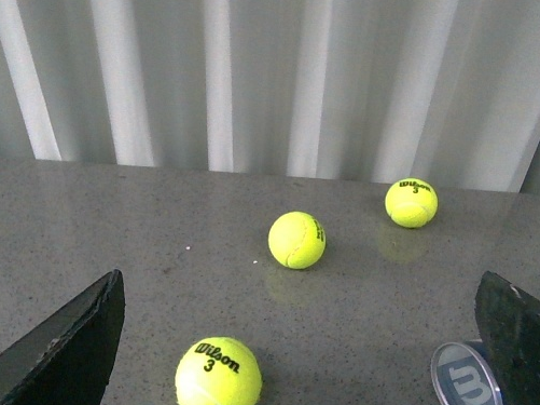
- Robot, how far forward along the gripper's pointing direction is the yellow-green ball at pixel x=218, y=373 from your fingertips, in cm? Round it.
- 13 cm.
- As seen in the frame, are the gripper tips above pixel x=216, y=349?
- Yes.
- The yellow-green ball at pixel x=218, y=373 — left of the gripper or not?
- Yes.
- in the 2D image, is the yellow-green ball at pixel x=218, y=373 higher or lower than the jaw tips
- Lower.
